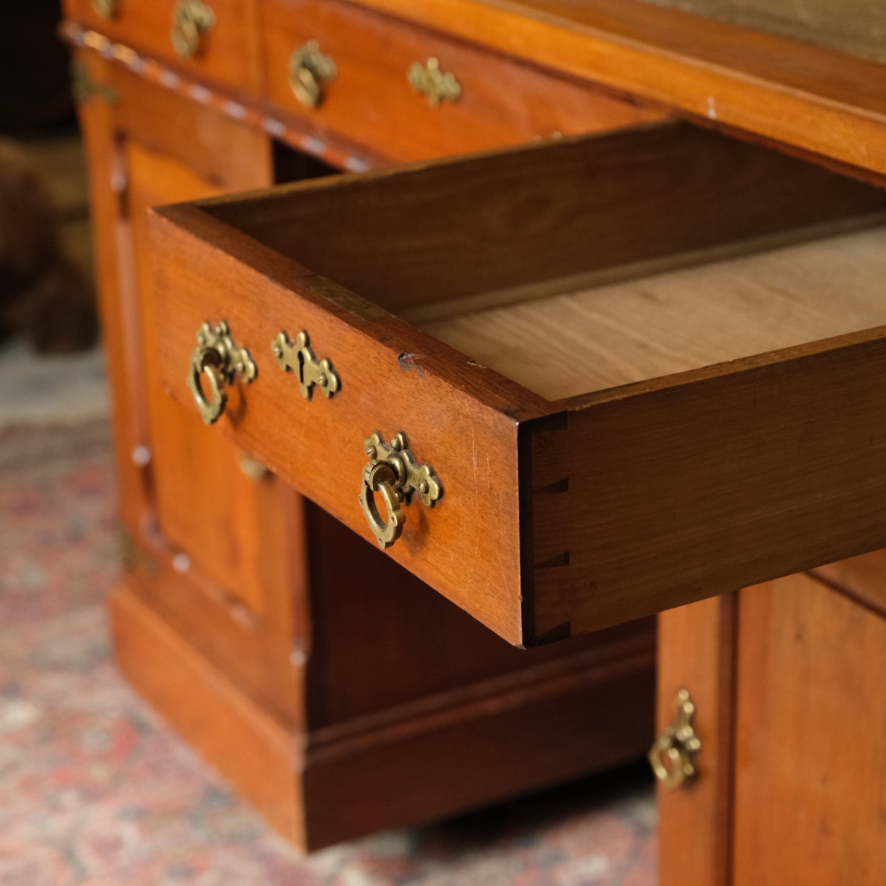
Q1. Determine whether the beaded molding trim located at (215, 99) is positioned farther from the camera than the brass hardware located at (393, 485). Yes or no?
A1. Yes.

Q2. In this picture, how far from the camera is the brass backplate located at (306, 365) in centimetres? Number only.
A2. 134

Q3. What's the depth of the drawer front located at (354, 412) in this frame in centimetres? Number only.
A3. 131

